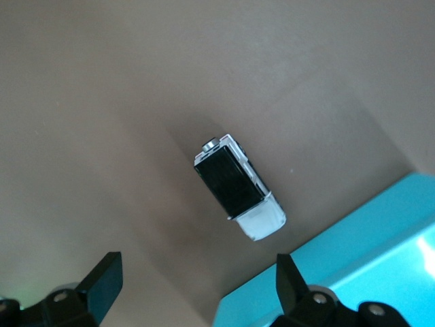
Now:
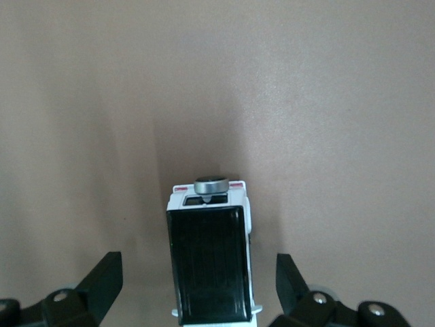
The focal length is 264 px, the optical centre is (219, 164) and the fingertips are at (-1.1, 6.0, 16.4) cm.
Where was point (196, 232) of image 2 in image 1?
[212, 169]
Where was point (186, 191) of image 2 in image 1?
[201, 155]
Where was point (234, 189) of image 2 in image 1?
[222, 140]
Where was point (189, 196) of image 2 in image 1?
[202, 156]
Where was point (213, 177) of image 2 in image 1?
[211, 140]
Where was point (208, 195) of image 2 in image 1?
[210, 150]
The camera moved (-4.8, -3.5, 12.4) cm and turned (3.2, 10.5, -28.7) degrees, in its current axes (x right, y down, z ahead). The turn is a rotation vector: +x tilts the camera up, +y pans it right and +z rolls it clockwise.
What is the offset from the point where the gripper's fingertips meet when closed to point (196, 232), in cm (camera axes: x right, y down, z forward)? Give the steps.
Match in image 1: (212, 169)
Lens distortion: small
Without the rotation = (212, 169) rotated by (-3.2, -10.5, 28.7) degrees = (159, 167)
Shift in y = 167 - 232 = -65 px
Pixels from centre = 167 - 164 = 3 px
Depth = (focal length × move down - pixels from centre × move ahead) / shift = (264 × (-3.5) - 3 × 12.4) / (-65) = (-924 - 37.2) / (-65) = -961.2 / (-65) = 14.8 cm
Right of the camera = (x - centre x) × depth / focal length = (196 - 219) × 14.8 / 264 = -1.3 cm
Down from the camera = (y - centre y) × depth / focal length = (232 - 164) × 14.8 / 264 = 3.8 cm
Offset = (right, down, depth) - fingertips = (-1.3, 3.8, 14.8) - (-1.1, 6.0, 16.4) = (-0.2, -2.2, -1.6) cm
Between the fingers? no
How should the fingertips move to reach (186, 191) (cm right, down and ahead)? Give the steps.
Match in image 1: (201, 155)
Lens distortion: small
Without the rotation = (201, 155) rotated by (-3.2, -10.5, 28.7) degrees = (156, 149)
Shift in y = 149 - 191 = -42 px
Pixels from centre = 149 - 164 = -15 px
Depth = (focal length × move down - pixels from centre × move ahead) / shift = (264 × (-3.5) - (-15) × 12.4) / (-42) = (-924 - (-186)) / (-42) = -738 / (-42) = 17.6 cm
Right of the camera = (x - centre x) × depth / focal length = (186 - 219) × 17.6 / 264 = -2.2 cm
Down from the camera = (y - centre y) × depth / focal length = (191 - 164) × 17.6 / 264 = 1.8 cm
Offset = (right, down, depth) - fingertips = (-2.2, 1.8, 17.6) - (-1.1, 6.0, 16.4) = (-1.1, -4.2, 1.2) cm
Between the fingers? no
